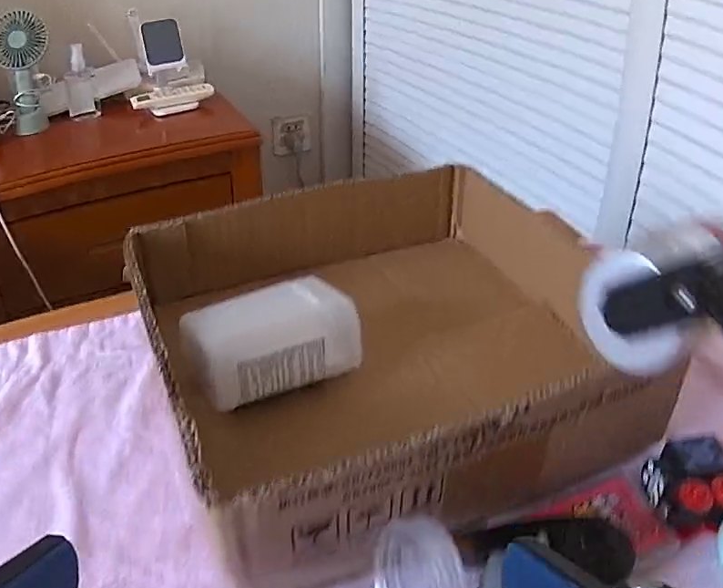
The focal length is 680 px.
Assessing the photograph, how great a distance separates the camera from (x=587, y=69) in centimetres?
80.7

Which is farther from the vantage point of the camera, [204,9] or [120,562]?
[204,9]

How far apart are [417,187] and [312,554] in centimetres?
30.8

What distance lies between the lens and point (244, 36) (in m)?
1.299

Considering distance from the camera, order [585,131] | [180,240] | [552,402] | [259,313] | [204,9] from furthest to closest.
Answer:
[204,9] > [585,131] > [180,240] > [259,313] > [552,402]

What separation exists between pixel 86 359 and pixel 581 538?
0.322 m

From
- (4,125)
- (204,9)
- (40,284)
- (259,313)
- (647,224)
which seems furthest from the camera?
(204,9)

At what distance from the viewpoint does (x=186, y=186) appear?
0.971 m

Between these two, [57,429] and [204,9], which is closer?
[57,429]

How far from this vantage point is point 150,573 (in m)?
0.287

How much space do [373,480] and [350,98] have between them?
4.232 feet

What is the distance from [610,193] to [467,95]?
0.373m

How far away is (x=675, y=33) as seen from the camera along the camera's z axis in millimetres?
631

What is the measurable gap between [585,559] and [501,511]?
0.170ft

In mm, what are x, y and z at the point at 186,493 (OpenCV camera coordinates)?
(-90, 102, 330)

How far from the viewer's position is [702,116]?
630 millimetres

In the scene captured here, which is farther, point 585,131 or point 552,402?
point 585,131

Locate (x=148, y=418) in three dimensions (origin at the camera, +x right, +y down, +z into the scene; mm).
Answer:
(-123, 71, 375)

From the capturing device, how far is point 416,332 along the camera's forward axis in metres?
0.425

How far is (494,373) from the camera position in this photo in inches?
15.39

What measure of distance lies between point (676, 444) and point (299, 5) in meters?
1.232

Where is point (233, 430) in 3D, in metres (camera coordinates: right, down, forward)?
(-0.066, 0.071, 0.344)

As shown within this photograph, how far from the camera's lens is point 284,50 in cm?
135.2
